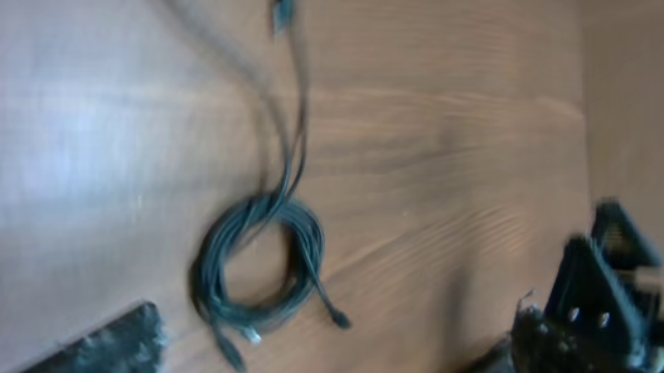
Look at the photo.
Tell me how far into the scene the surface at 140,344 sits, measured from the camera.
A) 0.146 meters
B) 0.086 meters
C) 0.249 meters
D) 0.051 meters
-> B
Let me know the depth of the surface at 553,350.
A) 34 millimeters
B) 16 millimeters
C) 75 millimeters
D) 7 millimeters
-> C
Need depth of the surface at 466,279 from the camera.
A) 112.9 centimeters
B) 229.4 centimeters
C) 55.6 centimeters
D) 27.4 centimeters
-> C
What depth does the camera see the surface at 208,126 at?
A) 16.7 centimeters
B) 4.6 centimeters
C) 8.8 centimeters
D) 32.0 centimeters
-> D
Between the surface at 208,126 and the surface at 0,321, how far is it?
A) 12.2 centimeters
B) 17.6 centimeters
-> B
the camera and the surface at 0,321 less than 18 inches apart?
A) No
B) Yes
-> B
